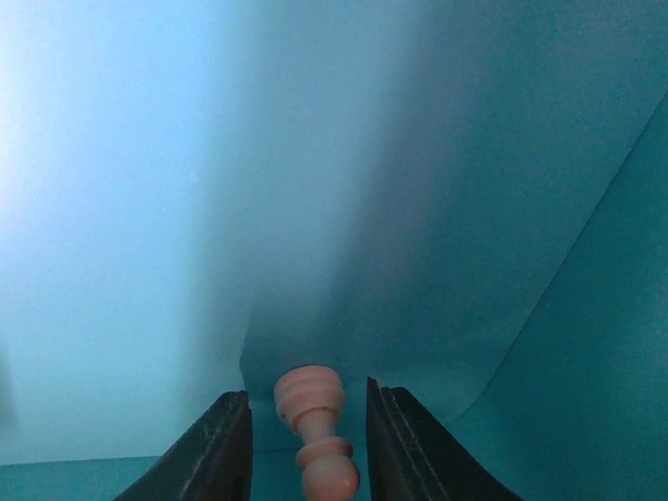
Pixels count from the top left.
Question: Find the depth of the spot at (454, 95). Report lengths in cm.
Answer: The camera is 7.1 centimeters from the spot at (454, 95).

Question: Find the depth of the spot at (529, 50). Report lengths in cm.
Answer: The camera is 7.0 centimeters from the spot at (529, 50).

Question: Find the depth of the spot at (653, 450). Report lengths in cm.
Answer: The camera is 7.7 centimeters from the spot at (653, 450).

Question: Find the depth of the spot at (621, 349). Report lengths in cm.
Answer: The camera is 8.5 centimeters from the spot at (621, 349).

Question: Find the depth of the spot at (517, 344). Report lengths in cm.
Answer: The camera is 10.8 centimeters from the spot at (517, 344).

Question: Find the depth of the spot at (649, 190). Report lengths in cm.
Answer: The camera is 8.2 centimeters from the spot at (649, 190).

